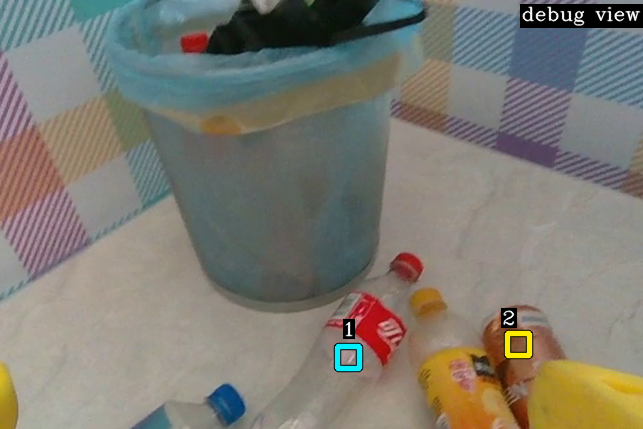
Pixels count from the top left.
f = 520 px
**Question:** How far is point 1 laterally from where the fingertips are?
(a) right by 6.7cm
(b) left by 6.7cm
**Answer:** (a) right by 6.7cm

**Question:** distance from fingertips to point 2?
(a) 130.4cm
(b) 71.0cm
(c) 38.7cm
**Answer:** (c) 38.7cm

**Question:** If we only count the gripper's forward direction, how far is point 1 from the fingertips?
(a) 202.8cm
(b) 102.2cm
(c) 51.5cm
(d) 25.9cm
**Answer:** (d) 25.9cm

